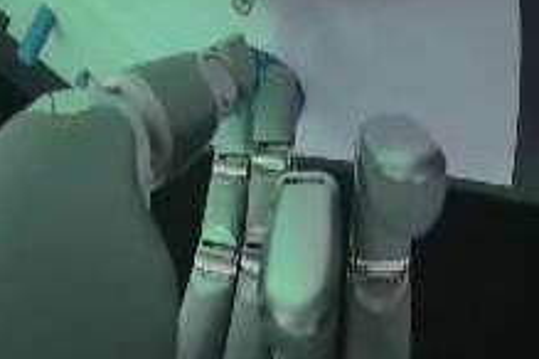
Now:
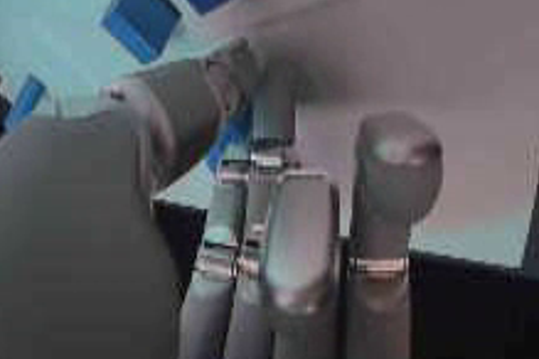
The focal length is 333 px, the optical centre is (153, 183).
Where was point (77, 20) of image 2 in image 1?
out of view
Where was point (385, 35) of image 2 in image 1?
out of view
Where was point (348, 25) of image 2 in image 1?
out of view
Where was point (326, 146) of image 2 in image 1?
[323, 53]
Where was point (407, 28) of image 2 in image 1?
out of view
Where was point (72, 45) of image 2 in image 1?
out of view
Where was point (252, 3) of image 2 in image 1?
out of view
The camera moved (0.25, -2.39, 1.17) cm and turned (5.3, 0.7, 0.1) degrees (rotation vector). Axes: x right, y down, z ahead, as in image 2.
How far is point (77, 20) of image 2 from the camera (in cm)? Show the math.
In image 1: out of view, so can't triangulate
Estimated depth ≈ 16.1 cm
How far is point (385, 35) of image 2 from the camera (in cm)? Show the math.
In image 1: out of view, so can't triangulate
Estimated depth ≈ 8.2 cm
